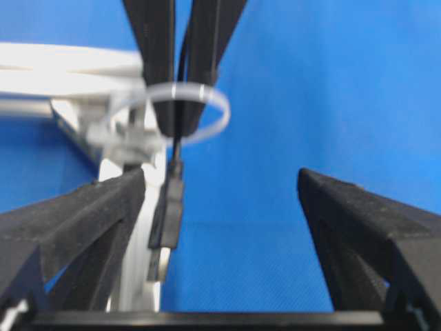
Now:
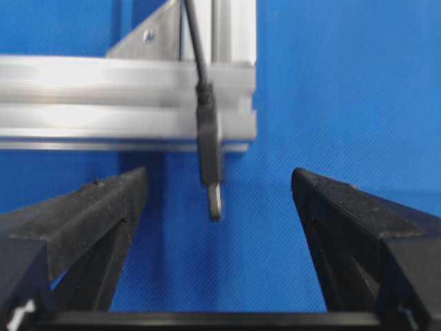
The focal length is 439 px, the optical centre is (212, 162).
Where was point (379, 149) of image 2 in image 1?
out of view
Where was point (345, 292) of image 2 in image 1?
on the gripper
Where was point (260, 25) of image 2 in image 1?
out of view
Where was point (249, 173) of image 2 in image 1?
out of view
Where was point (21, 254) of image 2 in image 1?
on the gripper
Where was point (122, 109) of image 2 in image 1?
out of view
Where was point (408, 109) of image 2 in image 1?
out of view
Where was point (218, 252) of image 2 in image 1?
out of view
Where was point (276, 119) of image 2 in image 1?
out of view
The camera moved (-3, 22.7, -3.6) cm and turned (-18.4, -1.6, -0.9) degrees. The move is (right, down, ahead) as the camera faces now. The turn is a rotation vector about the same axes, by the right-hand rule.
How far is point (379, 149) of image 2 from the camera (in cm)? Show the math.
Same point in image 1: out of view, so can't triangulate
Depth ≈ 20.3 cm
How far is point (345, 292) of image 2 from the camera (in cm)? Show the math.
Same point in image 1: it moves with the camera, so can't triangulate
Depth ≈ 11.8 cm
